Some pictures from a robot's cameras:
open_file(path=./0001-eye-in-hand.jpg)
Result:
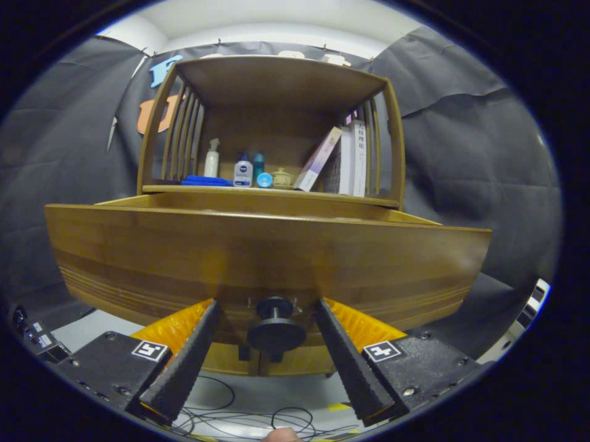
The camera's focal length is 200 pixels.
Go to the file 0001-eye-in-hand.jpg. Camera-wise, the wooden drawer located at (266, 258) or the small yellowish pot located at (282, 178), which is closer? The wooden drawer.
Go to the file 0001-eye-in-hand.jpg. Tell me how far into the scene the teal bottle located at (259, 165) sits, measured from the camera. Approximately 63.2 centimetres.
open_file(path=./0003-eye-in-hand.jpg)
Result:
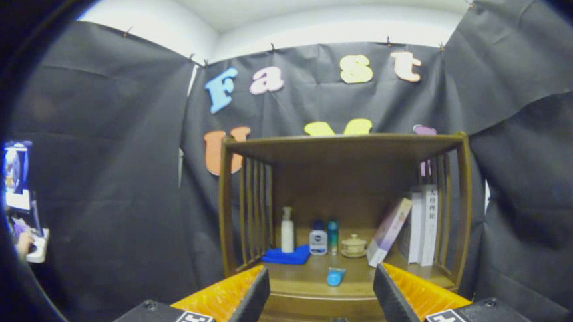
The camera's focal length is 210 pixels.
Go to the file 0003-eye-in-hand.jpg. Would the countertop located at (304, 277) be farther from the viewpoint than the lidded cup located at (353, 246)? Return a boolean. False
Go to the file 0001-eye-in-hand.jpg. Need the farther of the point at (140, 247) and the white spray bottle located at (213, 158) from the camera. The white spray bottle located at (213, 158).
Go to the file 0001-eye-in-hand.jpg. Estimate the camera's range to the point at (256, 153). Approximately 65.2 centimetres.
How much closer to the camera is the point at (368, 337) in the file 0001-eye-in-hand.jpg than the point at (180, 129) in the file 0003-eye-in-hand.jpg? 120.9 centimetres.
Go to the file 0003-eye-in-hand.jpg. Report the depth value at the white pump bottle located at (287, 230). Approximately 70.3 centimetres.
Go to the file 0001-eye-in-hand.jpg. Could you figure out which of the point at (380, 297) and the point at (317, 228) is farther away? The point at (380, 297).
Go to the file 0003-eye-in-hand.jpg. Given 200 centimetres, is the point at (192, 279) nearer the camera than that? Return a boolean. True
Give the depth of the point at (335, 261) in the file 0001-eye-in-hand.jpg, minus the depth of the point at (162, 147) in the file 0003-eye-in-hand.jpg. -102.2 centimetres.
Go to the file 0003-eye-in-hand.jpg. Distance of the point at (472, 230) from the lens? Approximately 70.5 centimetres.
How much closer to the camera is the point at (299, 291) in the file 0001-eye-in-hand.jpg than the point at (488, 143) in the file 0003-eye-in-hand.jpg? 52.9 centimetres.
